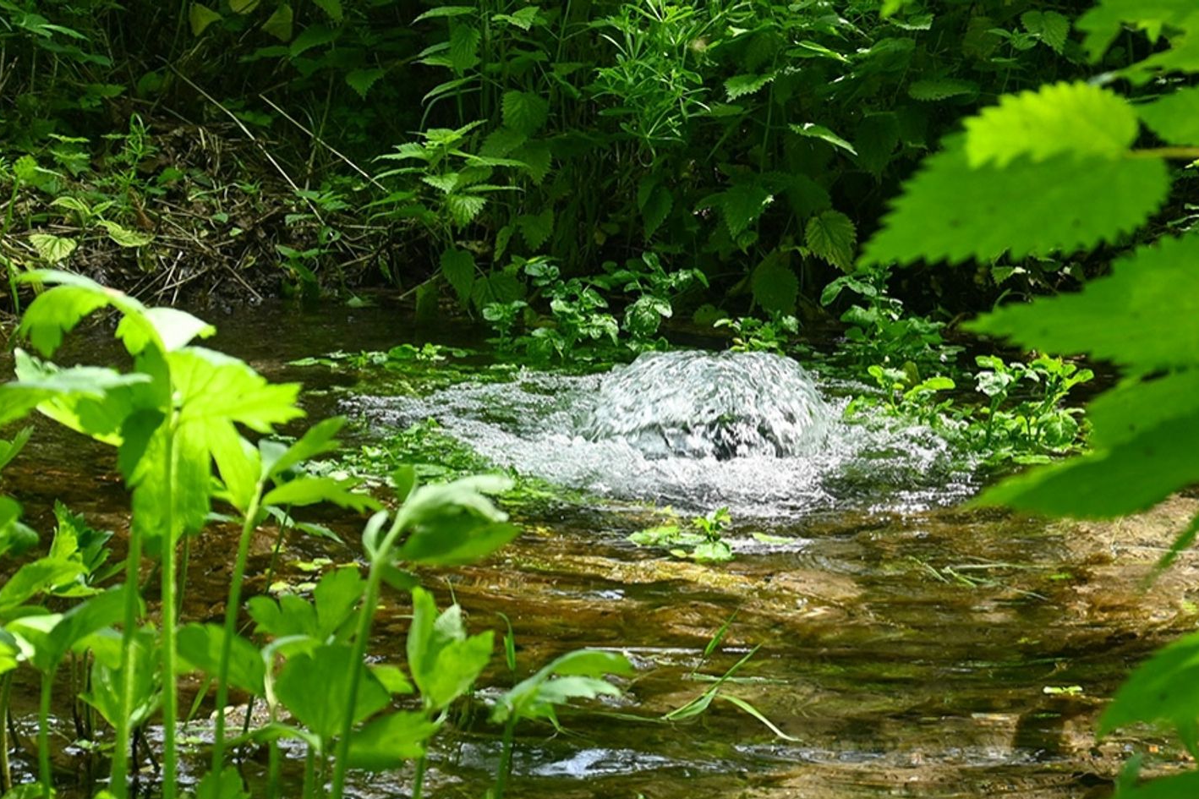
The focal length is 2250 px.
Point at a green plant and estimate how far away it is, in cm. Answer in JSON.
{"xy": [691, 538], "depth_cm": 352.4}
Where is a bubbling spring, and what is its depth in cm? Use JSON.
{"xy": [689, 438], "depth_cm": 445.4}
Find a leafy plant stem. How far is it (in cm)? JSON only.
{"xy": [170, 637], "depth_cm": 177.2}
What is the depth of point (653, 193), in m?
6.11
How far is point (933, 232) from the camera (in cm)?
152.3
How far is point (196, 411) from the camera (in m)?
1.75
